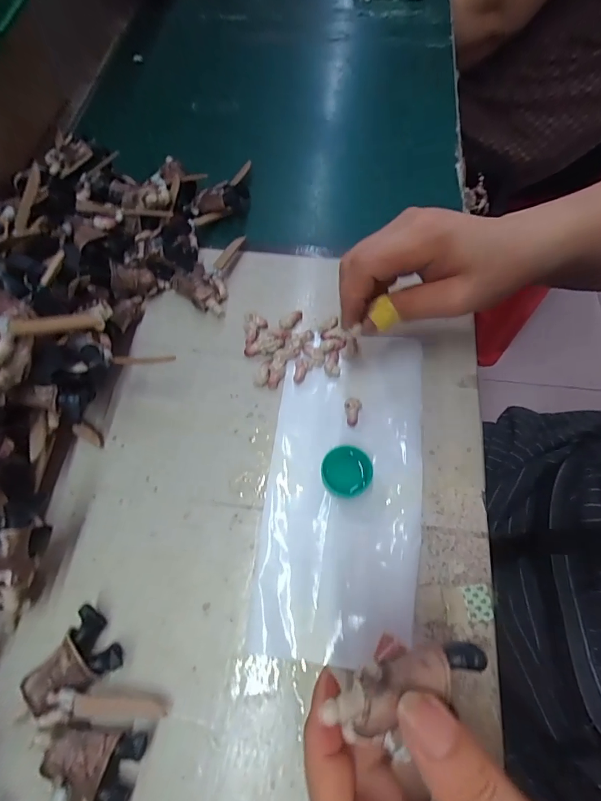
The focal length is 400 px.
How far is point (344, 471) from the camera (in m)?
0.252
